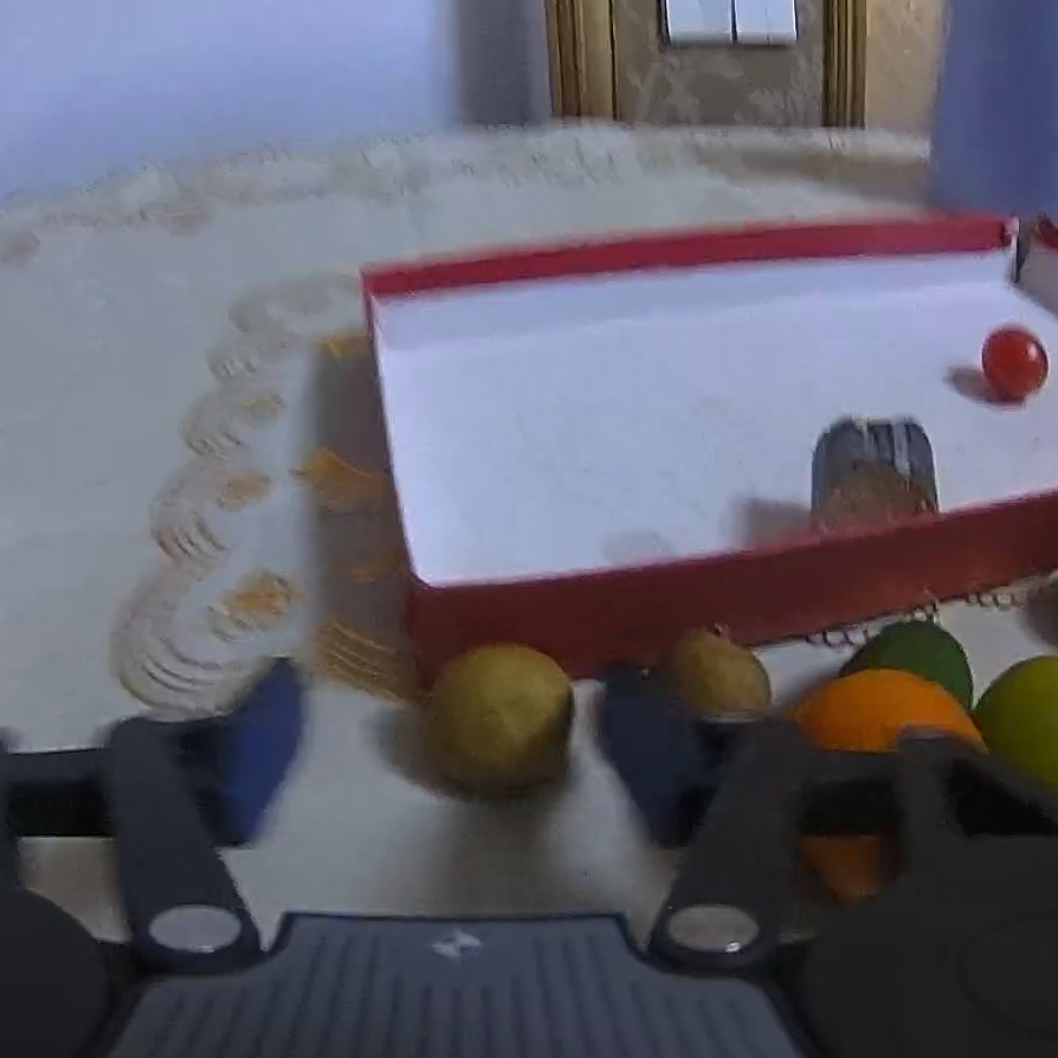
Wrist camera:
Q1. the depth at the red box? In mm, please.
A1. 186

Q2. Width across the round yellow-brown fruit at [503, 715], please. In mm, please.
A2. 30

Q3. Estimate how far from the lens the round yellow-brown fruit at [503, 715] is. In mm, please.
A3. 163

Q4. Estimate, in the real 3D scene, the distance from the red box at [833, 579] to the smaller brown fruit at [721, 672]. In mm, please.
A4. 41

